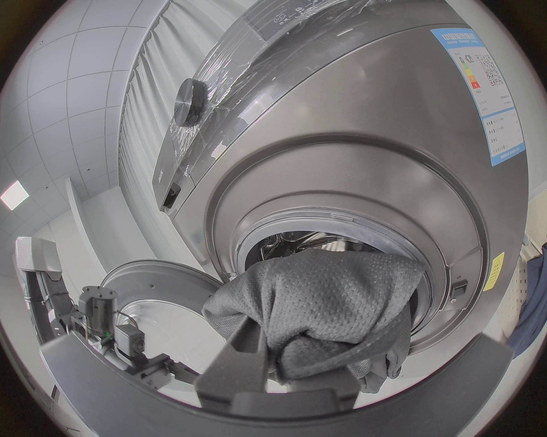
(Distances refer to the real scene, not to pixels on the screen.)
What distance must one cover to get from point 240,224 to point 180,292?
0.687ft

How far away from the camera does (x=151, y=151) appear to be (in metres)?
1.135

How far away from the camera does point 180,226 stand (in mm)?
307

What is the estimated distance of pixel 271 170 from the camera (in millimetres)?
144

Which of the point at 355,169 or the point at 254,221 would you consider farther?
the point at 254,221

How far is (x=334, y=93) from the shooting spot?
0.080 m

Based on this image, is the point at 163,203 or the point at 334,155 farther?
the point at 163,203

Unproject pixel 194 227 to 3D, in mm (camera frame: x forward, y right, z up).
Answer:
(269, -156, -18)

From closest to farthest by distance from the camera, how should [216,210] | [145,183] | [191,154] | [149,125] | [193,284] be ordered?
[191,154] < [216,210] < [193,284] < [149,125] < [145,183]

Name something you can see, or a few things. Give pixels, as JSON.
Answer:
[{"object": "white curtain", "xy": [142, 114]}, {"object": "cloth", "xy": [319, 307]}]

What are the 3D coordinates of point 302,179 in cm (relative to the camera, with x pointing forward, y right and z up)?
(13.5, 2.7, 3.7)

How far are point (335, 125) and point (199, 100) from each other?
5.49 inches

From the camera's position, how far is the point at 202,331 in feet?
0.883

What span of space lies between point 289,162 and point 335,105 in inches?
2.43

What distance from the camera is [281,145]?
0.121 m

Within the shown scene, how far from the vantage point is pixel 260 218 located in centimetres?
18.6

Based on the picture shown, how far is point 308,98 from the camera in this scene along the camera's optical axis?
0.090 meters

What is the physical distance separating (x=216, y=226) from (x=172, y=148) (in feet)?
0.492
